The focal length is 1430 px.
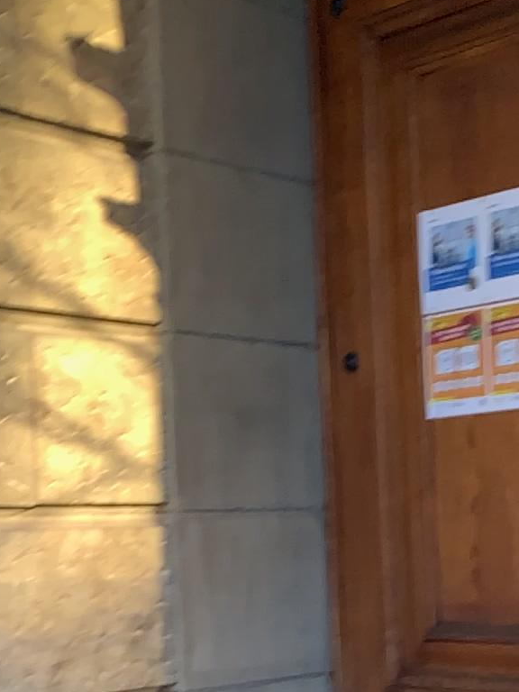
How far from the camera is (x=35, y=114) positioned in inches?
152

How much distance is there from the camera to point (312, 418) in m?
4.44

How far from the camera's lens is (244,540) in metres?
4.16

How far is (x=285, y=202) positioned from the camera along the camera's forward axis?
14.7ft

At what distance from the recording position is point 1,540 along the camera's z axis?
3.57m

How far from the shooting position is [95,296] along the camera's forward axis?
391cm

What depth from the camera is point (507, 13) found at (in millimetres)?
4111

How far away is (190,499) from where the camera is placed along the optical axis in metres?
4.02
